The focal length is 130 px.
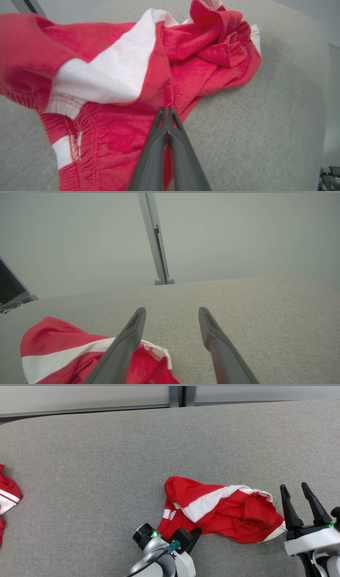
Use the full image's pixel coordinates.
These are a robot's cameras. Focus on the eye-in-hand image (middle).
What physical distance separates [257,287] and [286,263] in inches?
18.15

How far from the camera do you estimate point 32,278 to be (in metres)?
0.852

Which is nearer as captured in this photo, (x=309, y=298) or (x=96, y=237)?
(x=309, y=298)

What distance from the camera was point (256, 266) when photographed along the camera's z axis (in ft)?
2.093

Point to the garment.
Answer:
(66, 351)

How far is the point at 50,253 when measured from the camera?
730 mm

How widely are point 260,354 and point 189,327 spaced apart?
0.372 ft

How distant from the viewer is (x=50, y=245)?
2.310 feet

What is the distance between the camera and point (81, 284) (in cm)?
83.6

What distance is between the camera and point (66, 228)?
2.116 ft

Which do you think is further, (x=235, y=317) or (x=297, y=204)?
(x=297, y=204)

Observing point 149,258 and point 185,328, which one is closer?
point 185,328

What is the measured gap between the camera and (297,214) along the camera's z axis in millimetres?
493

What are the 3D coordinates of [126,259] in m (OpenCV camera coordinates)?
(-0.235, -0.210, 0.708)

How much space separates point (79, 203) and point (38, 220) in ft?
0.868

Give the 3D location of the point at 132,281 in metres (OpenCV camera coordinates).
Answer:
(-0.225, -0.101, 0.782)

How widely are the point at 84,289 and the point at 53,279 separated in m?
0.211

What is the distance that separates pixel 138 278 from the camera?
2.517ft
